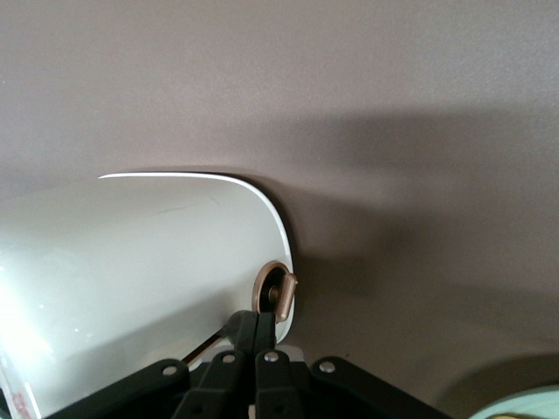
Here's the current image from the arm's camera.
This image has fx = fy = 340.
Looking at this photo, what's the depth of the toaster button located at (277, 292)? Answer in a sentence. Seen from the camera, the toaster button located at (277, 292) lies at a depth of 0.206 m.
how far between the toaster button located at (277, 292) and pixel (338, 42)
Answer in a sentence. The distance from the toaster button located at (277, 292) to pixel (338, 42) is 0.151 m.
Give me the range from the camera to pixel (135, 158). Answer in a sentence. Judging by eye, pixel (135, 158) is 0.306 m from the camera.
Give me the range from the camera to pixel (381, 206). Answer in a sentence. The z-distance from the camera to pixel (381, 206) is 0.202 m.
